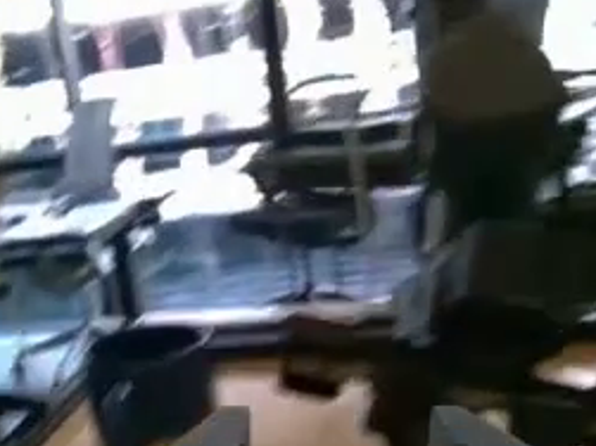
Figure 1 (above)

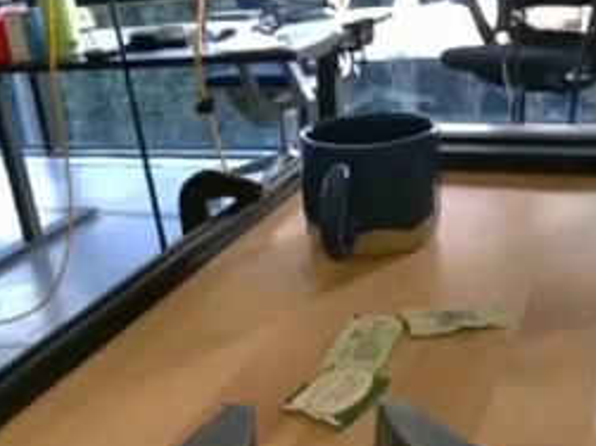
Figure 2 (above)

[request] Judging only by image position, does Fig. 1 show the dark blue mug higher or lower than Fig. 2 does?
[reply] lower
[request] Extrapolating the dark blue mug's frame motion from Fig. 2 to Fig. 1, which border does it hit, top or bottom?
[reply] bottom
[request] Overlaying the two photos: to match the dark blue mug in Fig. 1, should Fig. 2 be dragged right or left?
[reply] left
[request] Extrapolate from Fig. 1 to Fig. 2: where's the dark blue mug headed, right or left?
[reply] right
